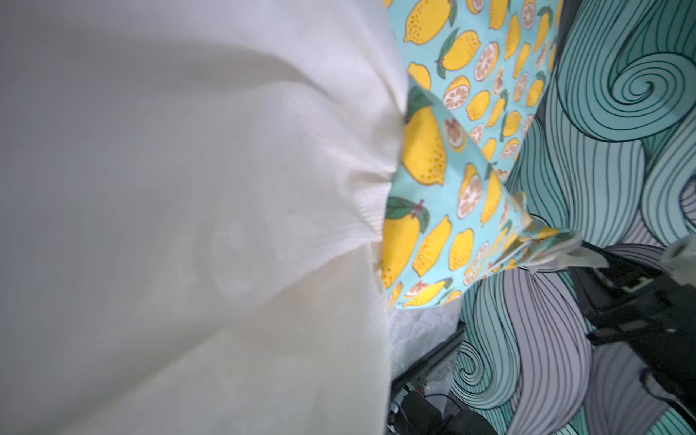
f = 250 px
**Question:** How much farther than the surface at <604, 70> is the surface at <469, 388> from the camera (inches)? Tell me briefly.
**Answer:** Something like 5.9 inches.

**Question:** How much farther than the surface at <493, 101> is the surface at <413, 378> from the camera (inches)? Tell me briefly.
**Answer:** Something like 7.0 inches.

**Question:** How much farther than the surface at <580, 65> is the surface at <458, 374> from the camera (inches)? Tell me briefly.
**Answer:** Something like 5.7 inches.

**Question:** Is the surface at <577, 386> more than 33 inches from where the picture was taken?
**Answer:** No

